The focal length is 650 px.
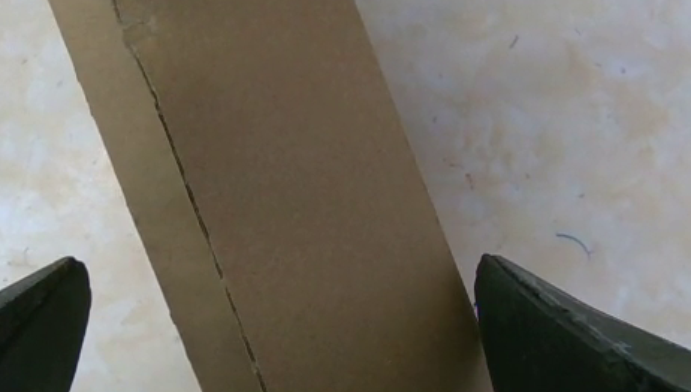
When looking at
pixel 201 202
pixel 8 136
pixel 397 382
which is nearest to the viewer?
pixel 201 202

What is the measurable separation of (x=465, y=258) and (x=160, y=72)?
0.25 metres

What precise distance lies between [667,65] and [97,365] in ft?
1.07

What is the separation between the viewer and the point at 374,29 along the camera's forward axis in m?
0.33

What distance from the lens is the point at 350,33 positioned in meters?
0.14

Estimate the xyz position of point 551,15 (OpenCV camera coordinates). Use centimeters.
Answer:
(10.2, -9.1, 33.0)

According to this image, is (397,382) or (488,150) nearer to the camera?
(397,382)

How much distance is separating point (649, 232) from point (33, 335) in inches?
11.99

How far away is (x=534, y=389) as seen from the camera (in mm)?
116

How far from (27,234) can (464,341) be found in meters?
0.26

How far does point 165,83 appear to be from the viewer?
108 mm

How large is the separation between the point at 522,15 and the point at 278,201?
0.819 feet

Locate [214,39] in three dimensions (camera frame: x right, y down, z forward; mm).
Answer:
(-24, -28, 116)

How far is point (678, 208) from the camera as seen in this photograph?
0.34 metres

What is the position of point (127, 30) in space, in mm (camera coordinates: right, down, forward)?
(-36, -28, 105)

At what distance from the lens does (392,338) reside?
13.3 centimetres

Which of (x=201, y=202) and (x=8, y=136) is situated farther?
(x=8, y=136)

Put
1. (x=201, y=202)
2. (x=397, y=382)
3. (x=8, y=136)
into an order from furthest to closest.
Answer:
(x=8, y=136) > (x=397, y=382) > (x=201, y=202)

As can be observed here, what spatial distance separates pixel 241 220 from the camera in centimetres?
11.4

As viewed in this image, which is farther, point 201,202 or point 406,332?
point 406,332

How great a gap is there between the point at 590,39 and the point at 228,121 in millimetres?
267

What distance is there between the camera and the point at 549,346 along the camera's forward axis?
0.11m

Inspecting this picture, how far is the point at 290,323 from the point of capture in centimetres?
11.7
